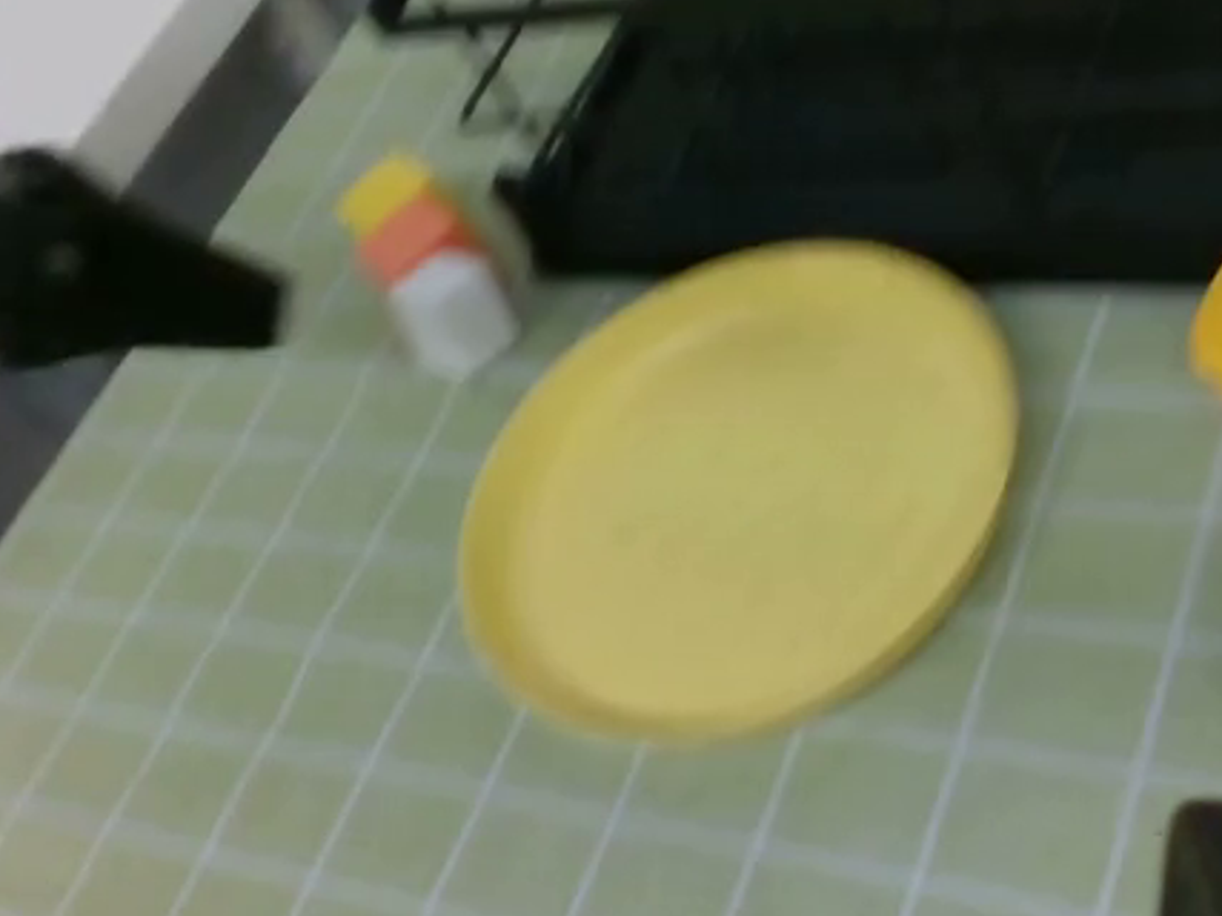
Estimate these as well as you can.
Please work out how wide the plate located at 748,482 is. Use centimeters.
Approximately 18.5 centimeters.
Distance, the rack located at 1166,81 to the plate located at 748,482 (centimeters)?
approx 17.4 centimeters
